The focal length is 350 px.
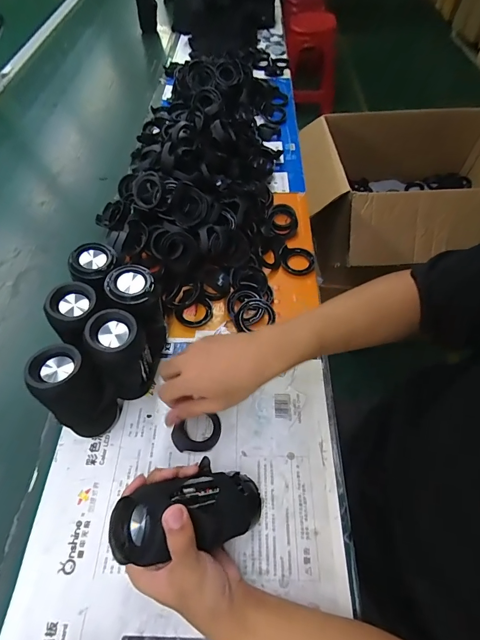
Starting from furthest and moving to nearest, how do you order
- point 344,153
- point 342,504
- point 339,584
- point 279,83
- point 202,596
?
1. point 344,153
2. point 279,83
3. point 342,504
4. point 339,584
5. point 202,596

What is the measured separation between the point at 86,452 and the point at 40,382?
15.7 cm

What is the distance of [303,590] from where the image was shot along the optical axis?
1.244ft

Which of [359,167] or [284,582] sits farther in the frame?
[359,167]

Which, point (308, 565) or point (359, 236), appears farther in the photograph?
point (359, 236)

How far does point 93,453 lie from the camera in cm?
46.4

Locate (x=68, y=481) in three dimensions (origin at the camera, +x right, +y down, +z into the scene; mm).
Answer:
(-220, 207, 445)

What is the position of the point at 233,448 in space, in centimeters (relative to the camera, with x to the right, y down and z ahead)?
(-0.9, 17.2, 46.4)

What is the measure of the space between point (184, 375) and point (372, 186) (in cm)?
115.9

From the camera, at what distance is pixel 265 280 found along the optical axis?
60.5cm

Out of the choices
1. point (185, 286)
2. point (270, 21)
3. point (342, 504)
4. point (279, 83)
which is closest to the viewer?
point (342, 504)

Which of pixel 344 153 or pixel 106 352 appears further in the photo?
pixel 344 153

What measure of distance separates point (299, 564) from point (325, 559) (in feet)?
0.099

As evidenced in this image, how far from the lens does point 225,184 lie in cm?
68.6

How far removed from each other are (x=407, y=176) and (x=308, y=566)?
1.275 metres

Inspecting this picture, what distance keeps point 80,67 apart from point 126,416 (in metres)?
1.313

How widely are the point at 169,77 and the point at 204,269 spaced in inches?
32.56

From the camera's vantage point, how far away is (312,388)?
19.92 inches

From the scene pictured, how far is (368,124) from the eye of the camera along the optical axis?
3.482ft

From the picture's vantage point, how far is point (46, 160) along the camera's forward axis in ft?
4.100

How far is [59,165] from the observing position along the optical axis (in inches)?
49.73

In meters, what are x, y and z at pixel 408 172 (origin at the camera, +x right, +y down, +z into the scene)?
(0.601, -0.526, 1.224)

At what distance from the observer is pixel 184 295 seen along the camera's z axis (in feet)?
1.943
